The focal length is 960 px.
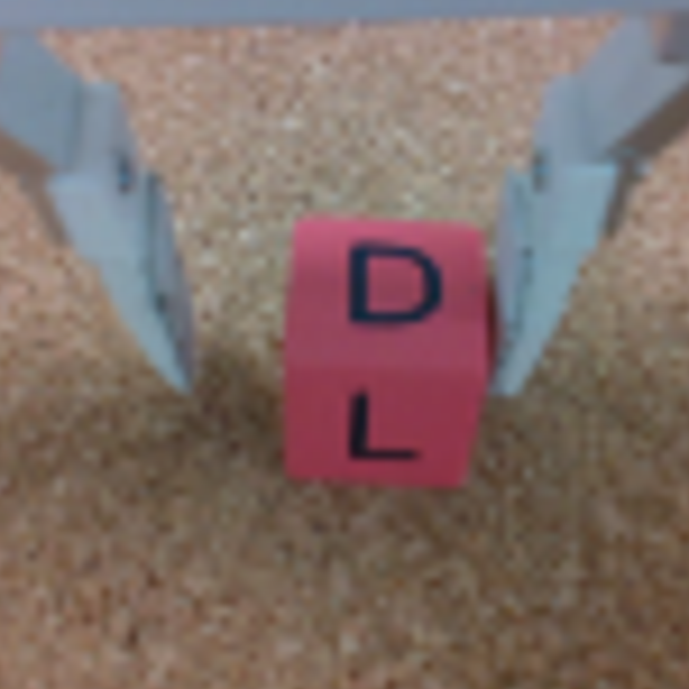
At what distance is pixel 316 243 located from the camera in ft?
0.548

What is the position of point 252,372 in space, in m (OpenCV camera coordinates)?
(-0.019, 0.006, 0.196)

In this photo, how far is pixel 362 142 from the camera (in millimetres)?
242

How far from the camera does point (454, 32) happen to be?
27.3cm

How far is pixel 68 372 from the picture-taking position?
195 millimetres

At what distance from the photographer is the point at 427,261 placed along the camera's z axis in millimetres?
166

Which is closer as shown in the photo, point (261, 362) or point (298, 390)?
point (298, 390)

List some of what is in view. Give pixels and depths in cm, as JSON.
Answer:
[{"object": "pink block", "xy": [390, 353], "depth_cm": 15.5}]

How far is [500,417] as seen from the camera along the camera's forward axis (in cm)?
19.0

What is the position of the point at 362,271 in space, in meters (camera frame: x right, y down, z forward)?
(0.003, -0.013, 0.163)

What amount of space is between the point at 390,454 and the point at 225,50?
143 mm

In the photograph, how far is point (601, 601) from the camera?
166mm

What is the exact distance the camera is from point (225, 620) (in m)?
0.163

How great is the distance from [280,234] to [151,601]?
9.0 cm

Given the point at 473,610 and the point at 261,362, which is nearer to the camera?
the point at 473,610

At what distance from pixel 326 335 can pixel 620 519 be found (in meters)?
0.066

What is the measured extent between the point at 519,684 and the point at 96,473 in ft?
0.274

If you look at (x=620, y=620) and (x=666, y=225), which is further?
(x=666, y=225)
